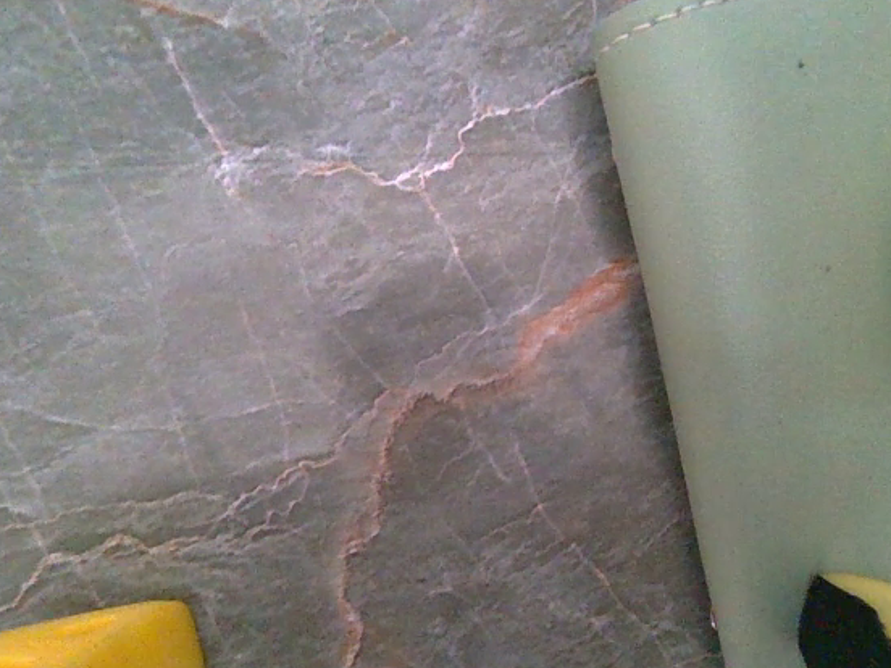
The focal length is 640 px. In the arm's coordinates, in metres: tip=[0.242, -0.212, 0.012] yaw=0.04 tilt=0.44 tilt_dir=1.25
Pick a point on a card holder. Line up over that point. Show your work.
Card holder: at (799, 308)
Where the gripper would land: (487, 596)
Offset right in the image ≈ 0.040 m
Offset up in the image ≈ 0.043 m
Image right, in the arm's axes = (cos(yaw), sin(yaw)) = (cos(0.04), sin(0.04)) = (0.999, 0.040)
Image up, in the arm's axes = (-sin(yaw), cos(yaw)) = (-0.040, 0.999)
Move = offset right * image right + offset up * image up = 0.040 * (0.999, 0.040) + 0.043 * (-0.040, 0.999) = (0.038, 0.045) m
New position = tip + move = (0.242, -0.212) + (0.038, 0.045) = (0.280, -0.167) m
Distance to move = sqrt(0.038^2 + 0.045^2) = 0.059 m
Lined up to begin with (within 0.02 m)? 0.059 >= 0.02, so no
